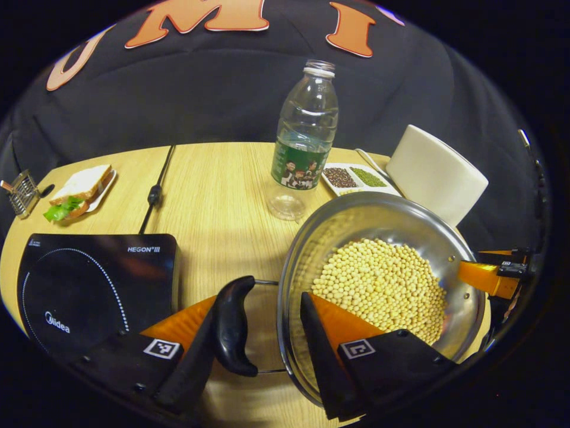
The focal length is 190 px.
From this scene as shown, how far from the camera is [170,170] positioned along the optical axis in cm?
30.6

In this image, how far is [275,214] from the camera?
0.877ft

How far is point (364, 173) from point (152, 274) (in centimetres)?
43.4

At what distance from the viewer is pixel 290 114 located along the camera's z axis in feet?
0.566

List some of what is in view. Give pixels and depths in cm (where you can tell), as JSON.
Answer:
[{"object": "table", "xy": [218, 178], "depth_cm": 31.2}, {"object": "induction cooktop", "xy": [97, 285]}]

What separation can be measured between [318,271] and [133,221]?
25.9 centimetres

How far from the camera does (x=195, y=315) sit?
0.315ft

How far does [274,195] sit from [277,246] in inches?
3.01

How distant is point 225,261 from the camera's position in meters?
0.203

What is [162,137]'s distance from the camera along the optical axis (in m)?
0.372

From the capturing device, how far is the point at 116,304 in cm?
8.9

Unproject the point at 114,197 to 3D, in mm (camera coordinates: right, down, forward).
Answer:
(-290, -34, 225)

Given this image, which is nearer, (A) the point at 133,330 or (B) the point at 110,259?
(A) the point at 133,330

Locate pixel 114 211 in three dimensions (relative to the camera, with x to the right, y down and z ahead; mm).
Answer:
(-264, -5, 205)

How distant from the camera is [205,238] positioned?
0.723 ft

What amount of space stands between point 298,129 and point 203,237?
18.3cm

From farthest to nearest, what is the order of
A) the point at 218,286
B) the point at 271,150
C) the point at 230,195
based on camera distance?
1. the point at 271,150
2. the point at 230,195
3. the point at 218,286

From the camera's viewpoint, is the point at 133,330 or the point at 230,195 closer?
the point at 133,330
